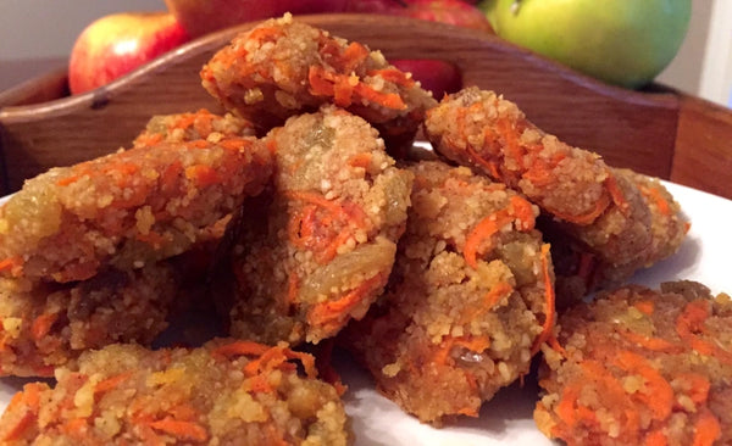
Measure the point at (255, 357) to the red apple near (121, 46), straight line.
=> 30.4 centimeters.
How far are the point at (122, 256) and the point at (154, 85) from each other?
=> 20.8 centimeters.
please estimate depth for the red apple near (121, 46)
=> 59.3 centimeters.
Can you tell how far the point at (255, 357) is from the camera?
=> 34.7 centimeters.
Depth to the point at (122, 256), please.
=> 34.9 centimeters.
Looking at this photo, what's the depth of the point at (154, 85)?
=> 53.8 centimeters.
Find the depth of the point at (145, 361).
=> 33.9 centimeters.
